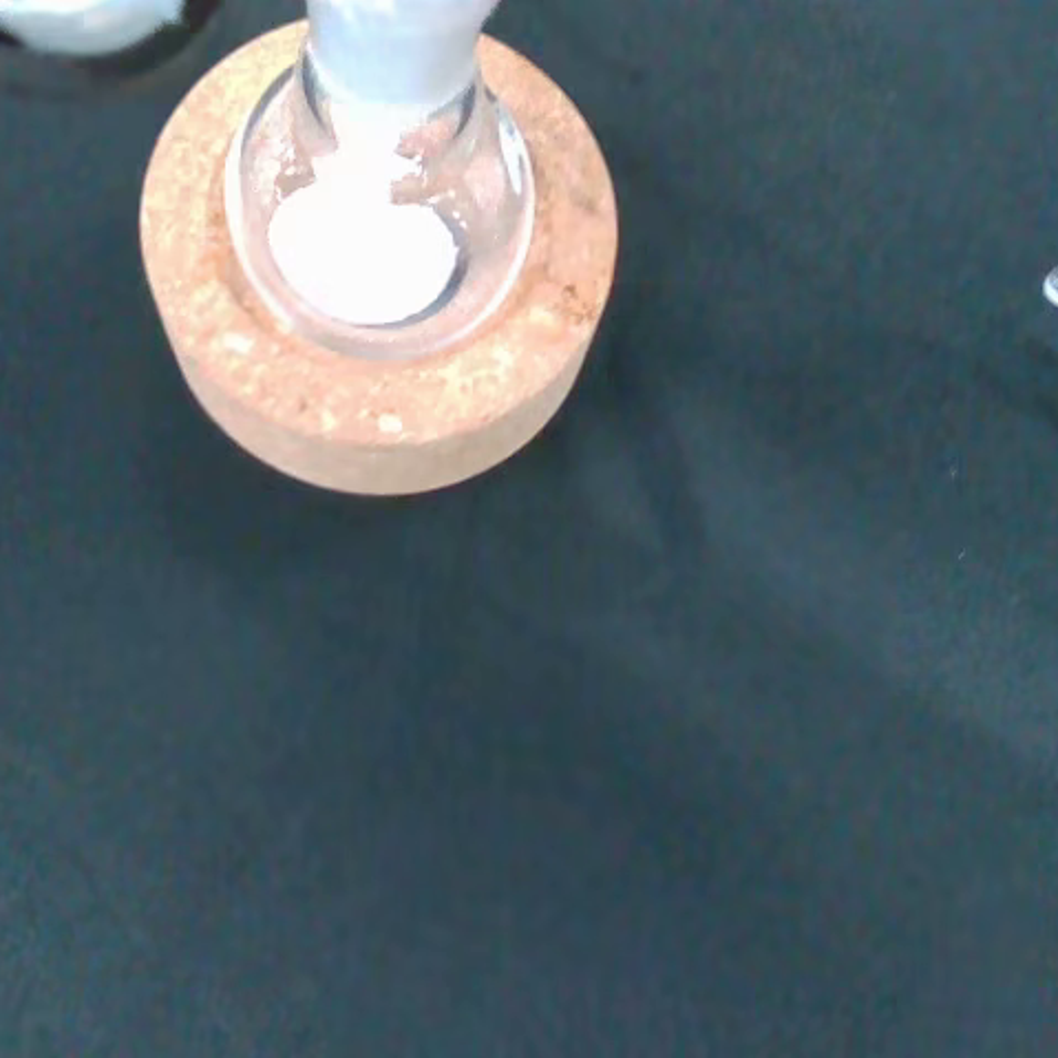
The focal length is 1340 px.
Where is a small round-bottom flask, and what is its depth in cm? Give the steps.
Location: (381, 195)
Opposite edges: (226, 178), (531, 178)
Apparent size = 531 - 226 = 305 px
Actual size: about 5.0 cm
Depth = focal length * actual size / apparent size = 1340 * 5.0 / 305 = 22.0 cm
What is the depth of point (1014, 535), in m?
0.250
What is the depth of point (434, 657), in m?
0.234
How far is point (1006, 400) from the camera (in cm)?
25.7
